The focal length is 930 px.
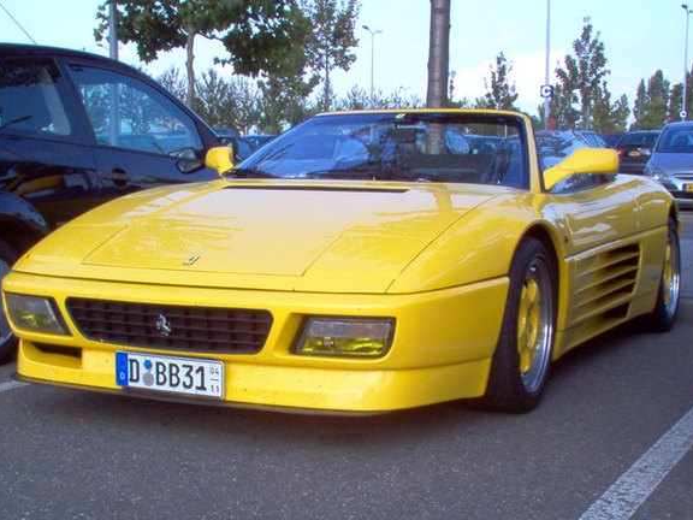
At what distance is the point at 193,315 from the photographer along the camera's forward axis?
3.10 metres

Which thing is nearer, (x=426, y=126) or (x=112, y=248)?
(x=112, y=248)

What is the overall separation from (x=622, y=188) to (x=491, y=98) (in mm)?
40299

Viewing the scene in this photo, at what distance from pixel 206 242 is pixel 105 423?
2.56 feet

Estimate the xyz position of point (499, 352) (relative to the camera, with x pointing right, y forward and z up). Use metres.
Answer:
(0.56, 3.42, -0.34)

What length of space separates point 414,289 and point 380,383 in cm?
32

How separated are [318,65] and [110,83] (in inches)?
1255

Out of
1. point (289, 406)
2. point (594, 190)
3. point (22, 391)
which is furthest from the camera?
point (594, 190)

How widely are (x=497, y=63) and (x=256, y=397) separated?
42.6 meters

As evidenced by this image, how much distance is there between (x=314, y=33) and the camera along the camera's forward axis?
36.3m

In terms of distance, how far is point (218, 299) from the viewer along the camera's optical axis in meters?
3.04

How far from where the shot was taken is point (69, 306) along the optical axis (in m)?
3.29

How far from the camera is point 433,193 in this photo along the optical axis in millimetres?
3887

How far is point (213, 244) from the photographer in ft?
11.0

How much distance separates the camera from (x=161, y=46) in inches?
600

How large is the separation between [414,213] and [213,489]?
131cm

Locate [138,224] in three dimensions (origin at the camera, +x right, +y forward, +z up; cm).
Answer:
(-82, 369, 14)

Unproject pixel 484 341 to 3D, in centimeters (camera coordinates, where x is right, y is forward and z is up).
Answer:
(48, 329, -29)

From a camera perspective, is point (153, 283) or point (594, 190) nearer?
point (153, 283)

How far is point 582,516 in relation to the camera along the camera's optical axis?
103 inches

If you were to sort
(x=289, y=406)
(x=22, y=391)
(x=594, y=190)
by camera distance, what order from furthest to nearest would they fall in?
(x=594, y=190) → (x=22, y=391) → (x=289, y=406)

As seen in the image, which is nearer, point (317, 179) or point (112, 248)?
point (112, 248)

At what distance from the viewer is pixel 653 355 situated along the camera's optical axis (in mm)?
4885
